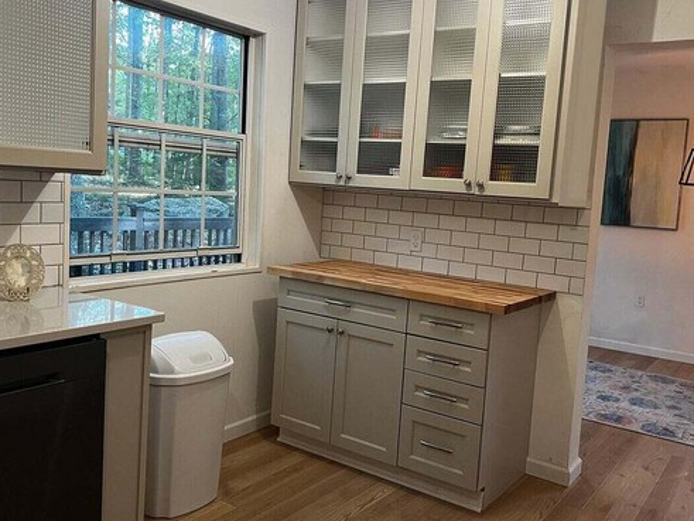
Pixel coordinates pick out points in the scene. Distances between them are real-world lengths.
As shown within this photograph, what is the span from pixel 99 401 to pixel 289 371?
140cm

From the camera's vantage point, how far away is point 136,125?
289 centimetres

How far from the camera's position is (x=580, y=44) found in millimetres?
2728

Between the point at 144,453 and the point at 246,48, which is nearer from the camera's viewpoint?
the point at 144,453

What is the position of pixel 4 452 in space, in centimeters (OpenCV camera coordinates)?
(-93, 52, 180)

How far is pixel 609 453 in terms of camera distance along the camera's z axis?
11.8 feet

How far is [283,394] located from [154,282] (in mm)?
902

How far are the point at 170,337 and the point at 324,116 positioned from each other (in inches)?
57.8

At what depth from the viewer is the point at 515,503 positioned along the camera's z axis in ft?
9.70

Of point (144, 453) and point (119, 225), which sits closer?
point (144, 453)

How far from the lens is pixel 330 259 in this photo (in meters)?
3.83

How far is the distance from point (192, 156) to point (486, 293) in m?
1.53

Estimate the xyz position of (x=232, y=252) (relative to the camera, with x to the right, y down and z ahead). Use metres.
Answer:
(-0.60, -0.04, 3.45)

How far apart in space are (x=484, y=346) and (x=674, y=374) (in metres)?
3.25

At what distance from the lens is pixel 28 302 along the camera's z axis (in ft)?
7.23

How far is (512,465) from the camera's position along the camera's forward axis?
3.11 meters

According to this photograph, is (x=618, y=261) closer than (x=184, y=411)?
No

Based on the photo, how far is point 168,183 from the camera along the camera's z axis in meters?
3.09

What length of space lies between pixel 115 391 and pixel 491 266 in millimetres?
1942

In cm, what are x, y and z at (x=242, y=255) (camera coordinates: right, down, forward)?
(-55, -3, 350)

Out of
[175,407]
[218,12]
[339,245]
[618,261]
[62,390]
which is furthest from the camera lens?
[618,261]

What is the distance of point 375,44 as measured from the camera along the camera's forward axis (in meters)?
3.26

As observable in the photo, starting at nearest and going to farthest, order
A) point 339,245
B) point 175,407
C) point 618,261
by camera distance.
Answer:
point 175,407, point 339,245, point 618,261
